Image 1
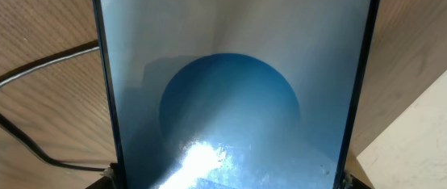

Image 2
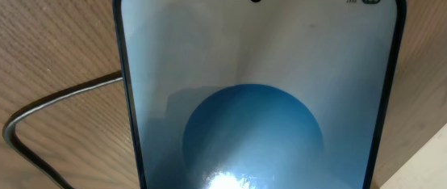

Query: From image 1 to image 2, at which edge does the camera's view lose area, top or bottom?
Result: bottom
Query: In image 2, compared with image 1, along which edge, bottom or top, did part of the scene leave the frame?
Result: bottom
